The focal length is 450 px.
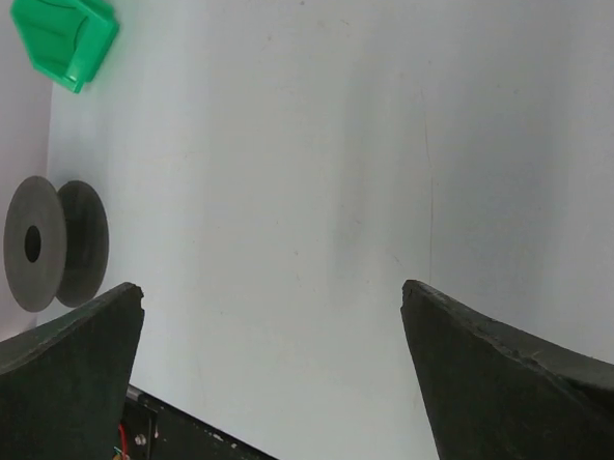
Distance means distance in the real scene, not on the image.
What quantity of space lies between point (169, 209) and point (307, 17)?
0.890ft

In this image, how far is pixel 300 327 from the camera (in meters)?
0.428

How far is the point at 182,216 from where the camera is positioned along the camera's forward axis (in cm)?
53.0

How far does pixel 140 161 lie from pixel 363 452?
1.439 ft

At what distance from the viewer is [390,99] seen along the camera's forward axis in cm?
38.3

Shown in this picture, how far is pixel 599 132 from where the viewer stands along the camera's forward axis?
0.986 feet

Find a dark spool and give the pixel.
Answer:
[53, 247]

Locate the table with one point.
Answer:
[270,298]

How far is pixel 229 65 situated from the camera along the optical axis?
49.2cm

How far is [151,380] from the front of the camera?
1.823 ft

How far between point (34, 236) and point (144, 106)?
262mm

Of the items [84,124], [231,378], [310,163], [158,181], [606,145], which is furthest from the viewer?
[84,124]

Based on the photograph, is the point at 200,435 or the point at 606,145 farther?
the point at 200,435

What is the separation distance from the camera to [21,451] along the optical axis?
0.240ft

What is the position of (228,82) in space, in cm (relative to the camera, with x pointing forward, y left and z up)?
(49.1, 8.7, 16.4)

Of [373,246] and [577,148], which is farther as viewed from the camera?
[373,246]

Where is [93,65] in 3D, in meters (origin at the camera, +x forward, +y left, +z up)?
(0.617, 0.305, 0.236)

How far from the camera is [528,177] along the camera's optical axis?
1.059 ft
